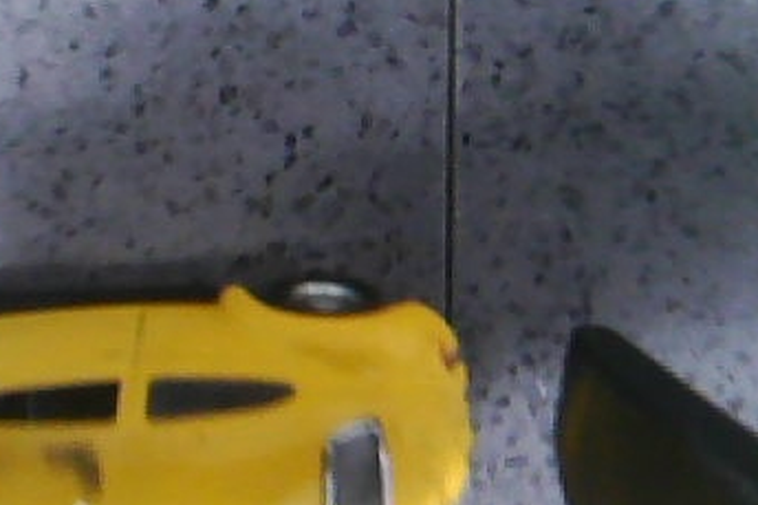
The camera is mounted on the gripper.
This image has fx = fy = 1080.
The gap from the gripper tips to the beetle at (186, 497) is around 1.2cm.
